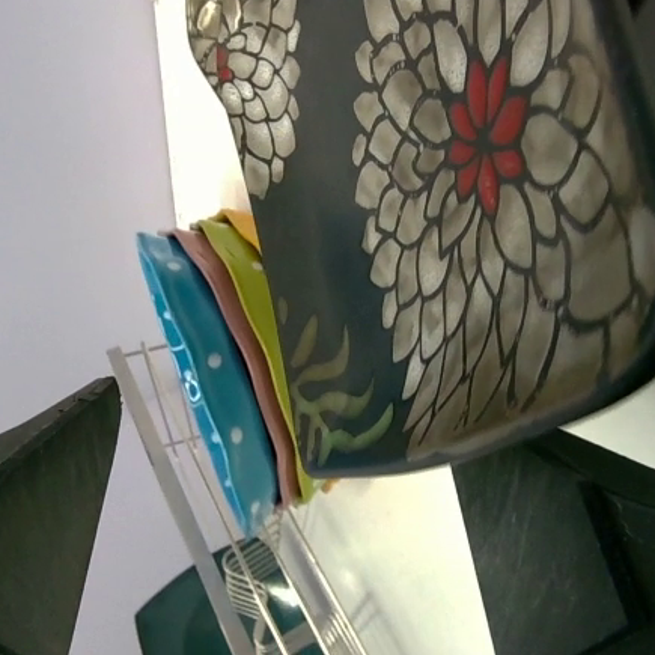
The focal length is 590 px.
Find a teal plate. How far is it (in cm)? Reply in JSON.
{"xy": [211, 371], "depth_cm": 29.0}
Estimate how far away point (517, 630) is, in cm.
10.2
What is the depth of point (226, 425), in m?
0.290
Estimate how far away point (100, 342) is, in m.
0.762
